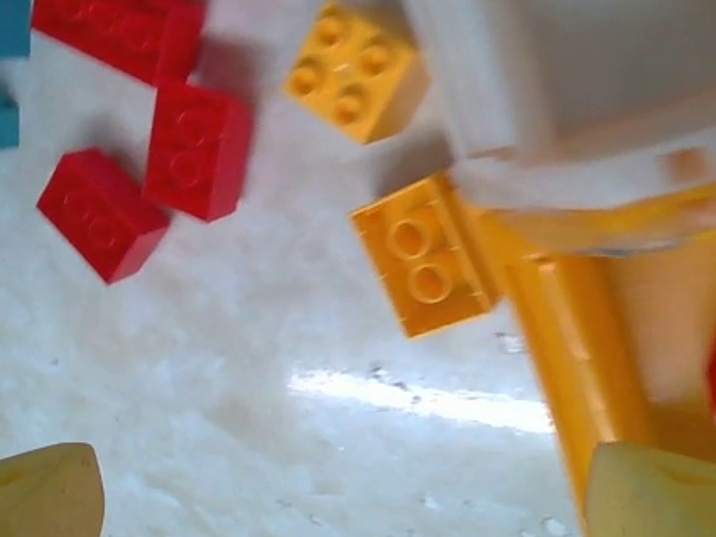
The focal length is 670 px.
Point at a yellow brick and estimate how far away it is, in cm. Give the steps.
Location: (357, 75)
Opposite edges: (331, 123), (387, 27)
Apparent size = √((387 − 331)² + (123 − 27)²) = 111 px
True size ≈ 3.2 cm
Distance = focal length × true size ÷ apparent size = 670 × 3.2 ÷ 111 = 19.3 cm
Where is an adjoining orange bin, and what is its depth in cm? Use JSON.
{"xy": [618, 328], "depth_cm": 21.0}
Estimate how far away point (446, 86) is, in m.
0.187
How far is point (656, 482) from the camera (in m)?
0.077
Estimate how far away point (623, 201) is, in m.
0.133
